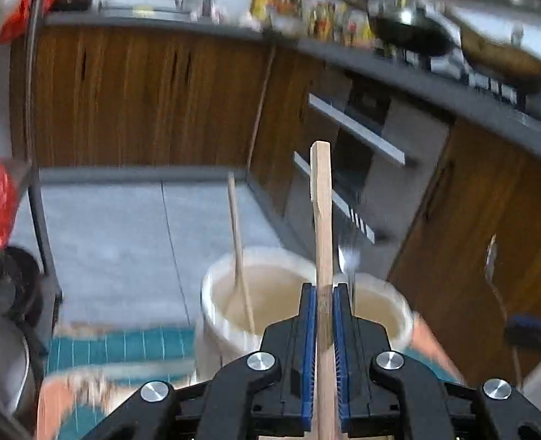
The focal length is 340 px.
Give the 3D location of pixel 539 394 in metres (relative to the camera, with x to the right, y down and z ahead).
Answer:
(0.381, 0.266, 0.335)

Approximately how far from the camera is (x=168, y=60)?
4.256 feet

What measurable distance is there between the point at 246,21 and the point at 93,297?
1.25 metres

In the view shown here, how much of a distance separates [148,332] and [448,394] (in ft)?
1.00

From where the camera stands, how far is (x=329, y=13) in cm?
157.0

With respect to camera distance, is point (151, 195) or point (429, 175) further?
point (151, 195)

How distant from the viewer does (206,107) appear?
4.856 feet

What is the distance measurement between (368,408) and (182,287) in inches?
43.26

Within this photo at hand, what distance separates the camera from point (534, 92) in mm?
660

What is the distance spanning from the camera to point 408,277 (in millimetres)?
739

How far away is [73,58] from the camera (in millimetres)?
1131

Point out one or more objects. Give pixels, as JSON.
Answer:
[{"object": "wooden chopstick", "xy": [321, 204]}]

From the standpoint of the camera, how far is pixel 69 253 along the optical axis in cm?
110.2

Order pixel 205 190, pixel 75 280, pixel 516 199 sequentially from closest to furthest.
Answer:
pixel 516 199
pixel 75 280
pixel 205 190

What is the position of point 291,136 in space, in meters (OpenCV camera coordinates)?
(0.077, -0.321, 1.281)

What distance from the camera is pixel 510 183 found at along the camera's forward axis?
0.49 metres

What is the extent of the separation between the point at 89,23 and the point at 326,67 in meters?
0.97

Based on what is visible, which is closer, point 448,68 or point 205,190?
point 448,68
